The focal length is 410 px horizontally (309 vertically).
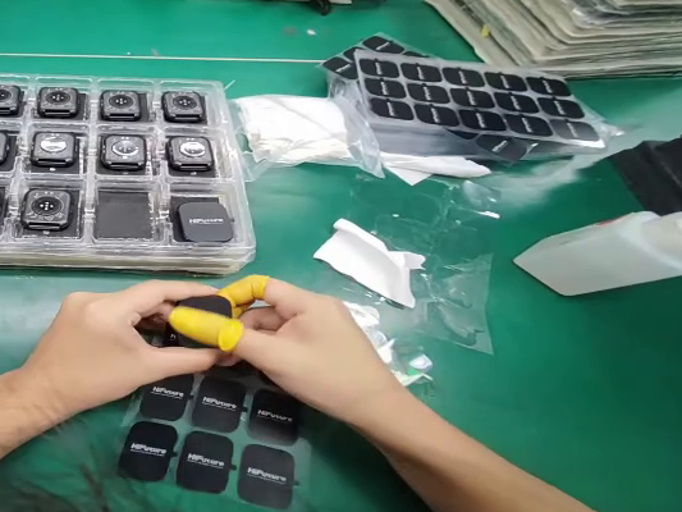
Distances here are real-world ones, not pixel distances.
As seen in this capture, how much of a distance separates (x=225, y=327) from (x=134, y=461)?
0.418 feet

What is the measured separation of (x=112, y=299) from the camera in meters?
0.220

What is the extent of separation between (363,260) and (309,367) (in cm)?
17.0

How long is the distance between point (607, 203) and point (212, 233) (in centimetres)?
44.6

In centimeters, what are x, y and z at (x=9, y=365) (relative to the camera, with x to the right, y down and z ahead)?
(-21.0, 11.2, 23.3)

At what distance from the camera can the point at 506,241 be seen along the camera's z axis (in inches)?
20.31

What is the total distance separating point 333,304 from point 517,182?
0.361 m

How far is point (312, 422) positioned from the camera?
33.8 cm

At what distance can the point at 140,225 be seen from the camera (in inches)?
10.99

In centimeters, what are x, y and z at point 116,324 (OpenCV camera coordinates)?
(-11.2, 5.5, 21.3)

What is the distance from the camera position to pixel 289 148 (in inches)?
16.62

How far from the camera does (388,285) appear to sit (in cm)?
41.6

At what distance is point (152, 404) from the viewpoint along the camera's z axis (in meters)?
0.261

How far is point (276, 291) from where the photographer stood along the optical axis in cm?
28.7

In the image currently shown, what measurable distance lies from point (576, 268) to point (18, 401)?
1.481 ft

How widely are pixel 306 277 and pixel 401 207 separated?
0.152m

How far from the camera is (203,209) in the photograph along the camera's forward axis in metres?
0.301

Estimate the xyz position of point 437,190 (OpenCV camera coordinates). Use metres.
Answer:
(0.086, -0.088, 0.519)
